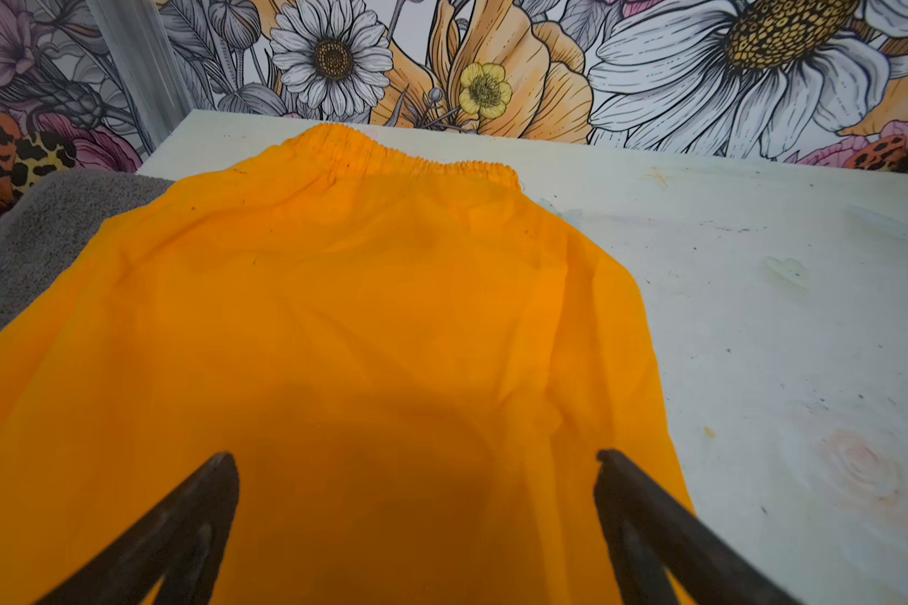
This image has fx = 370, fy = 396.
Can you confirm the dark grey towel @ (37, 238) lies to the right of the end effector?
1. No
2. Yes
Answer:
1.
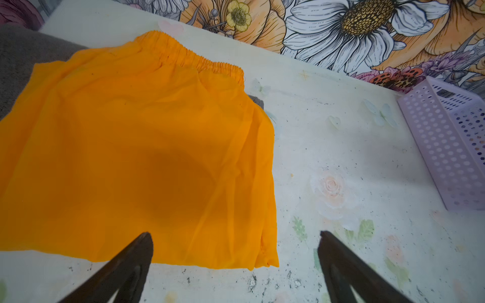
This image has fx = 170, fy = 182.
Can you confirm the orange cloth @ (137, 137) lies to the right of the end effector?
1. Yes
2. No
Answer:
2.
